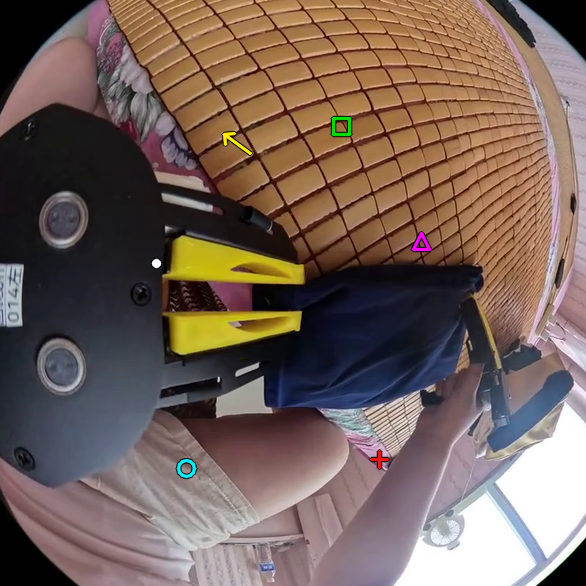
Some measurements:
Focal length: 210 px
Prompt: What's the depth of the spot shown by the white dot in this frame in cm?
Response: Looks like 5.1 centimetres.

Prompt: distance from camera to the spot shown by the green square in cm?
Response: 15.8 centimetres.

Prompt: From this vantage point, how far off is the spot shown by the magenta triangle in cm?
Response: Close to 23.3 centimetres.

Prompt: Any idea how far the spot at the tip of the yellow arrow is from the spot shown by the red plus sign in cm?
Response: Approximately 96.7 centimetres.

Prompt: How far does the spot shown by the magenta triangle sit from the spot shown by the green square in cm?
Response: Estimated: 17.0 centimetres.

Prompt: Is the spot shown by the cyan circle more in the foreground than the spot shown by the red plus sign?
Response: Yes

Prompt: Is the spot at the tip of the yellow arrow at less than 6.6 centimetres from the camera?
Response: No

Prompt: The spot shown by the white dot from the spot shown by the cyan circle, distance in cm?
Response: My estimate is 30.7 centimetres.

